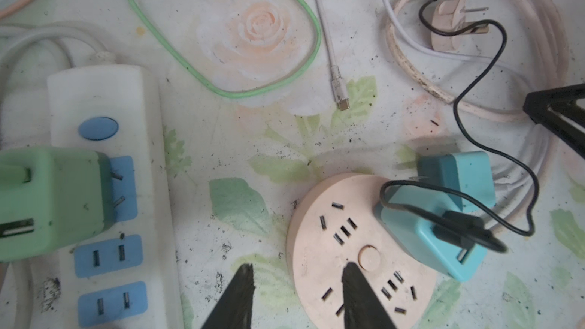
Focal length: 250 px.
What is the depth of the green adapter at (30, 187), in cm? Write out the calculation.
Actual span ≈ 3.9 cm
Edge pixels: (23, 148), (44, 253)
Span in pixels = √((44 − 23)² + (253 − 148)²) = 107 px
Depth = focal length × actual span ÷ span in pixels = 250 × 3.9 ÷ 107 = 9.1 cm
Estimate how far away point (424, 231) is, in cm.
12.3
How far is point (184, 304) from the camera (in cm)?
16.9
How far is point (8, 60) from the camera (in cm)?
15.9
